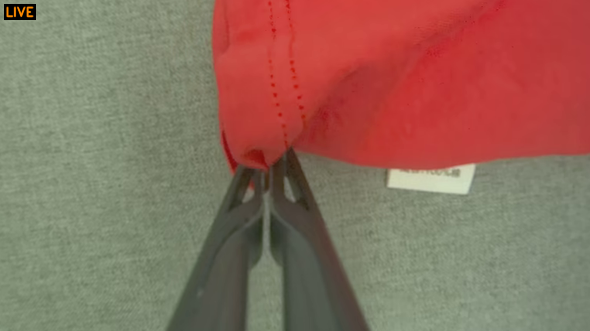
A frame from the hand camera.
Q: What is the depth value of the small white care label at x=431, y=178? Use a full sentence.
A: The small white care label at x=431, y=178 is at a depth of 4.6 inches.
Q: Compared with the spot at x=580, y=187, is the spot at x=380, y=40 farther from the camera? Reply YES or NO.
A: NO
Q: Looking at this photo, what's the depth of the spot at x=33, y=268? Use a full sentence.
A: Measured from the camera, the spot at x=33, y=268 is 4.4 inches away.
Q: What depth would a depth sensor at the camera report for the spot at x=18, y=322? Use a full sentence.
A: The spot at x=18, y=322 sits 4.6 inches from the camera.
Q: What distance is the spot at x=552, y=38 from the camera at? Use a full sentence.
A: In this image, the depth of the spot at x=552, y=38 is roughly 4.4 inches.
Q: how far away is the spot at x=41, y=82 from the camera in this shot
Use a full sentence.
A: The camera sees the spot at x=41, y=82 at a depth of 4.1 inches.
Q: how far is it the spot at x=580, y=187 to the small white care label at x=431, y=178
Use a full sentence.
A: A string stretched from the spot at x=580, y=187 to the small white care label at x=431, y=178 would measure 1.9 inches.
